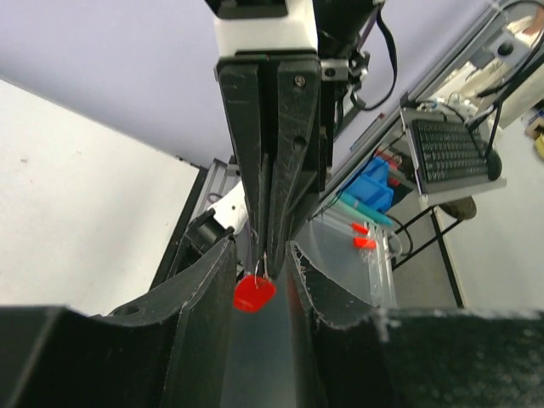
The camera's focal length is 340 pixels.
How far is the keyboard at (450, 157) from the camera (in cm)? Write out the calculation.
Physical size ~ 14.0 cm
Edges: (445, 122), (455, 188)
Apparent size = sqrt((455 - 445)**2 + (188 - 122)**2) = 67 px
Distance from the camera = focal length * physical size / apparent size = 340 * 14.0 / 67 = 71.0 cm
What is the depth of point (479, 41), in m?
0.565
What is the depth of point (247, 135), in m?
0.198
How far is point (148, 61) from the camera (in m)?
0.712
